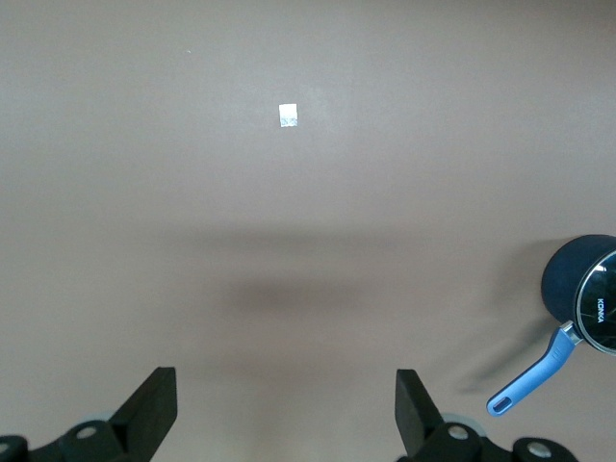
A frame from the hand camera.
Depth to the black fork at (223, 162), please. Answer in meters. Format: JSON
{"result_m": null}
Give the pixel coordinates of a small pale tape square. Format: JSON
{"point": [287, 115]}
